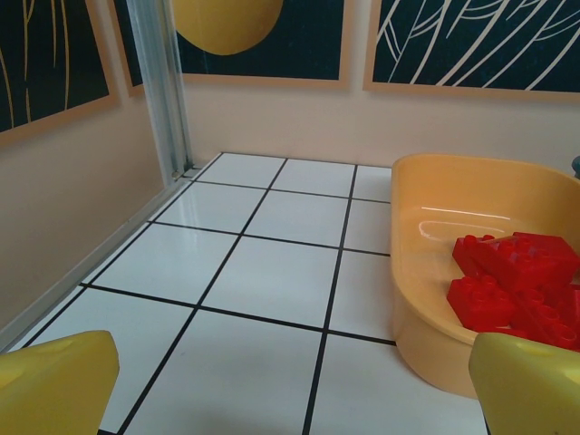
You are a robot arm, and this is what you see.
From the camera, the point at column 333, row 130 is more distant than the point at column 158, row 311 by 0.212 metres.
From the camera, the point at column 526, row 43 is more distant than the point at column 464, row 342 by 0.211 metres.
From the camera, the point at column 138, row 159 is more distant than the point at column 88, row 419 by 0.391 metres.
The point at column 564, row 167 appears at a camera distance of 0.439 metres.
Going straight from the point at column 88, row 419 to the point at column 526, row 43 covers 0.492 metres.
